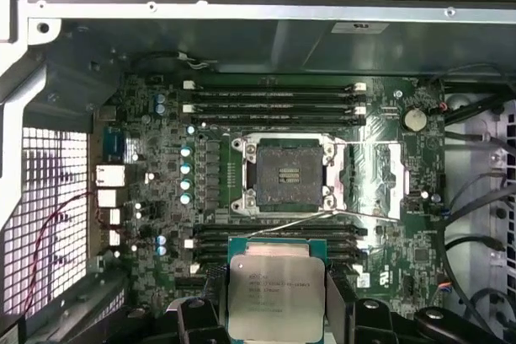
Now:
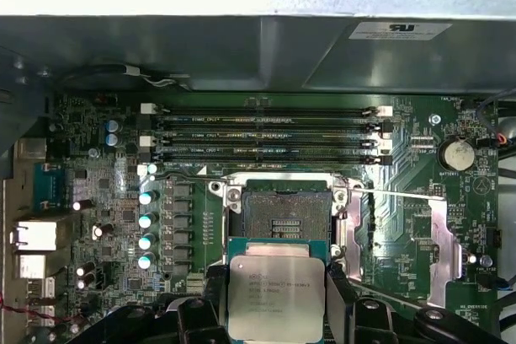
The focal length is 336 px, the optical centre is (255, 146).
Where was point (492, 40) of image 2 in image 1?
[416, 33]
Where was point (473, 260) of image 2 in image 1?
[425, 195]
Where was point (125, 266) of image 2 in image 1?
[169, 204]
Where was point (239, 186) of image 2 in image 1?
[254, 143]
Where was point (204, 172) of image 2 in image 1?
[228, 133]
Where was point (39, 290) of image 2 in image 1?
[108, 219]
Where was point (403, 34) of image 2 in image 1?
[363, 29]
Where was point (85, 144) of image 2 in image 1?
[138, 113]
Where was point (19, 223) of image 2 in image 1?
[97, 167]
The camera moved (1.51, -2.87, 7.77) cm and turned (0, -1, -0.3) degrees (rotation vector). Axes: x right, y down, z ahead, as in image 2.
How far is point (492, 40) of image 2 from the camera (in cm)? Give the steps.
Same point in image 1: (416, 33)
Lens distortion: small
Without the rotation = (416, 33) rotated by (0, 1, 0.3) degrees = (424, 33)
Parallax in x = 424 - 492 = -68 px
Pixels from centre = 424 - 255 = 169 px
Depth = (focal length × move right - pixels from centre × move ahead) / parallax = (336 × 1.51 - 169 × 7.77) / (-68) = (507.36 - 1313.13) / (-68) = -805.77 / (-68) = 11.8 cm
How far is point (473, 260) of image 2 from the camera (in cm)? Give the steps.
Same point in image 1: (425, 195)
Lens distortion: small
Without the rotation = (425, 195) rotated by (0, 1, 0.3) degrees = (432, 196)
Parallax in y = 196 - 260 = -64 px
Pixels from centre = 196 - 146 = 50 px
Depth = (focal length × move down - pixels from centre × move ahead) / parallax = (336 × (-2.87) - 50 × 7.77) / (-64) = (-964.32 - 388.5) / (-64) = -1352.82 / (-64) = 21.1 cm
